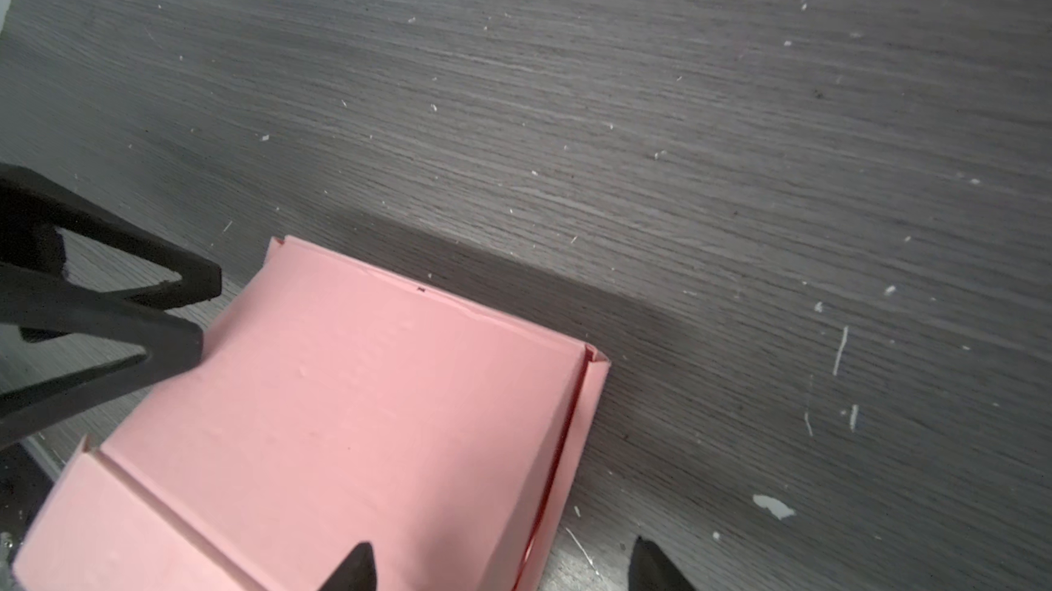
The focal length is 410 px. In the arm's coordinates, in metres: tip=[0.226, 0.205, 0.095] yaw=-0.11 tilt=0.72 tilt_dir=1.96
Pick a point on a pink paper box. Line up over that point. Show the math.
Pink paper box: at (380, 412)
Going straight down, the gripper lands at: (548, 515)
Error right in the image ≈ -0.051 m
Error up in the image ≈ 0.031 m
Image right, in the arm's axes = (cos(yaw), sin(yaw)) = (cos(-0.11), sin(-0.11)) = (0.994, -0.110)
Image up, in the arm's axes = (-sin(yaw), cos(yaw)) = (0.110, 0.994)
Move = error right × image right + error up × image up = -0.051 × (0.994, -0.110) + 0.031 × (0.110, 0.994) = (-0.047, 0.036) m
Goal = tip + move = (0.226, 0.205) + (-0.047, 0.036) = (0.179, 0.241) m
Distance to move = √((-0.047)² + 0.036²) = 0.059 m
Lined up to begin with (within 0.02 m)? 0.059 ≥ 0.02, so no
